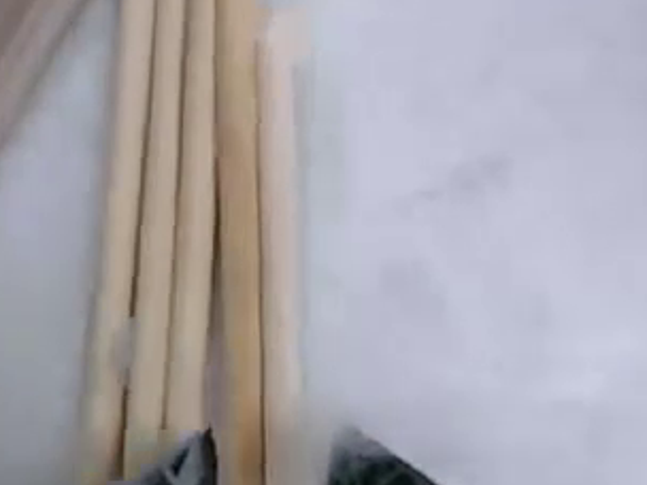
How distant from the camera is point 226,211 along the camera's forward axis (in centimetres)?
14.3

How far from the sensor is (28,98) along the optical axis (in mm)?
151

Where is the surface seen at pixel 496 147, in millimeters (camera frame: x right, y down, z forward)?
(25, -14, 142)

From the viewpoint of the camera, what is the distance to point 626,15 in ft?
0.460

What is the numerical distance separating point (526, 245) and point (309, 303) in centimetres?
3.3

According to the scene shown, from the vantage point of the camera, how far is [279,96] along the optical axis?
0.144 m

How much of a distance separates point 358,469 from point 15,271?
6.9 cm

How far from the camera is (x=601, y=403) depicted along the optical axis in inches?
5.67

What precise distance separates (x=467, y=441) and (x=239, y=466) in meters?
0.035

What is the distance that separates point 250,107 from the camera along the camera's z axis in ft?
0.473

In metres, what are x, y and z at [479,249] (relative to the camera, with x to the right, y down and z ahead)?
(0.023, 0.001, 0.144)

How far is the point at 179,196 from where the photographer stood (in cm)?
14.3

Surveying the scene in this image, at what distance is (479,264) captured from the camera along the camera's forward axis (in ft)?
0.473

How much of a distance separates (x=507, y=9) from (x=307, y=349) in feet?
0.189

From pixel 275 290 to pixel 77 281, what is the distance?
3.4 cm

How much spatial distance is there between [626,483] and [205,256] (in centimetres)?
7.1

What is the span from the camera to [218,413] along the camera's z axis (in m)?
0.140

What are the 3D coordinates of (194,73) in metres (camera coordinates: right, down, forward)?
(-0.019, -0.025, 0.144)
